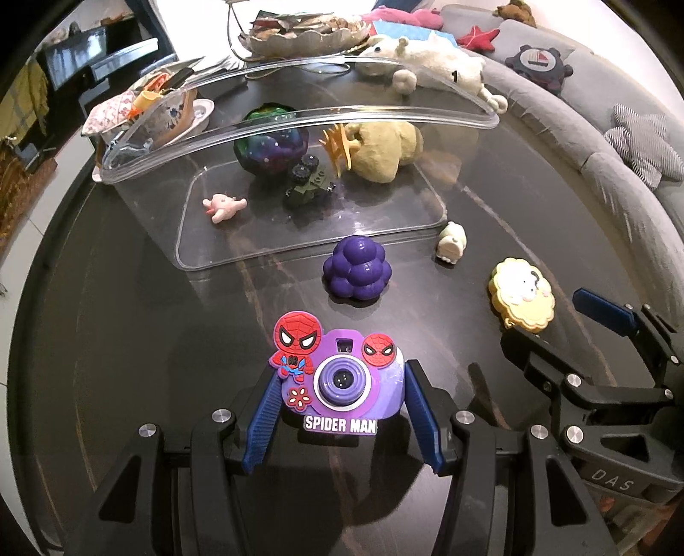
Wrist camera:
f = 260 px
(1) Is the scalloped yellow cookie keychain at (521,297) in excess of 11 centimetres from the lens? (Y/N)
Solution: Y
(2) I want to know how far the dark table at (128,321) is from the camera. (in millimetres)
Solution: 153
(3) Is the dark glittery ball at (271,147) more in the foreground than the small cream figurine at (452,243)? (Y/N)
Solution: Y
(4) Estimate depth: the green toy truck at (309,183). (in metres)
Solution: 0.137
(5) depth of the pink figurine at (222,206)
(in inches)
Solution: 5.3
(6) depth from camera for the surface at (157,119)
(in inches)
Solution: 8.6
